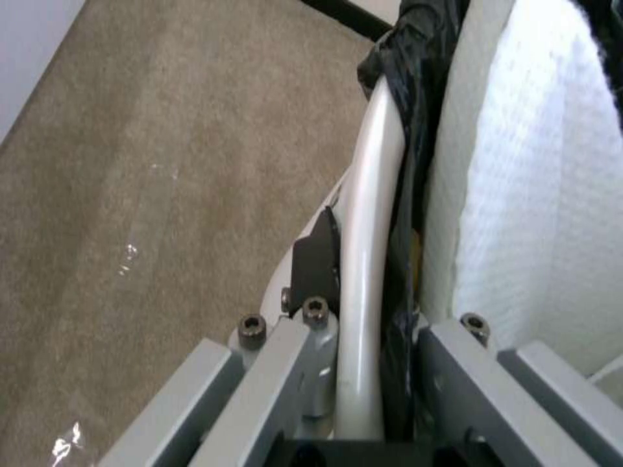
The scene depth at point (185, 323) is 49.1 cm.
Looking through the camera, point (219, 213) is about 57.6 cm away.
distance from point (219, 213) to point (220, 312) is roughly 13.9 cm
